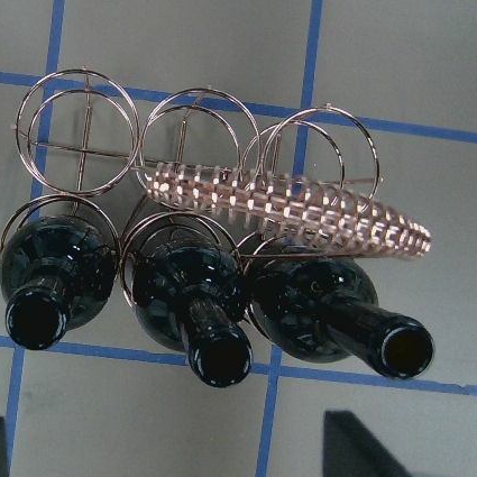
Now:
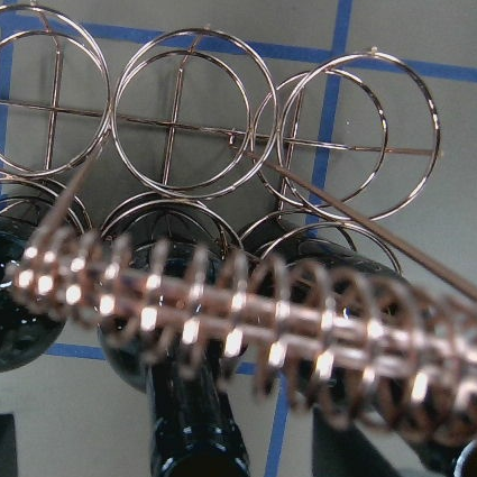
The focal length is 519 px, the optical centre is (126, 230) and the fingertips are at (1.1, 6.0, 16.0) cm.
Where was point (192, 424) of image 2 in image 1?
[212, 325]
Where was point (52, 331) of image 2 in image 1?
[97, 304]
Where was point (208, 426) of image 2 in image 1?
[224, 327]
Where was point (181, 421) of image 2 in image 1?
[204, 327]
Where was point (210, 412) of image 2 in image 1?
[224, 320]
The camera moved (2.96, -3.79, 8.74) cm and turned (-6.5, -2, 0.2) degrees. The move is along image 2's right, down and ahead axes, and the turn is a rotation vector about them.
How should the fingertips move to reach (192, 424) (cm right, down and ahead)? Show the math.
Match in image 1: (212, 325)
Lens distortion: small
Without the rotation = (212, 325) rotated by (6.5, 2, -0.2) degrees = (230, 265)
Disparity in y = 265 - 424 = -159 px
Pixels from centre = 265 - 230 = 35 px
Depth = (focal length * move down - pixels from centre * move ahead) / disparity = (519 * (-3.79) - 35 * 8.74) / (-159) = (-1967.01 - 305.9) / (-159) = -2272.91 / (-159) = 14.3 cm
Right of the camera = (x - centre x) * depth / focal length = (192 - 126) * 14.3 / 519 = 1.8 cm
Down from the camera = (y - centre y) * depth / focal length = (424 - 230) * 14.3 / 519 = 5.3 cm
From the fingertips = (right, down, depth) - fingertips = (1.8, 5.3, 14.3) - (1.1, 6.0, 16.0) = (0.7, -0.7, -1.7) cm
Is that point where the fingertips would close? yes
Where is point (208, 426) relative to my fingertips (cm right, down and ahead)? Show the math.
Match in image 1: (224, 327)
Lens distortion: small
Without the rotation = (224, 327) rotated by (6.5, 2, -0.2) degrees = (242, 267)
Disparity in y = 267 - 426 = -159 px
Pixels from centre = 267 - 230 = 37 px
Depth = (focal length * move down - pixels from centre * move ahead) / disparity = (519 * (-3.79) - 37 * 8.74) / (-159) = (-1967.01 - 323.38) / (-159) = -2290.39 / (-159) = 14.4 cm
Right of the camera = (x - centre x) * depth / focal length = (208 - 126) * 14.4 / 519 = 2.3 cm
Down from the camera = (y - centre y) * depth / focal length = (426 - 230) * 14.4 / 519 = 5.4 cm
From the fingertips = (right, down, depth) - fingertips = (2.3, 5.4, 14.4) - (1.1, 6.0, 16.0) = (1.2, -0.6, -1.6) cm
Is that point where the fingertips would close? yes
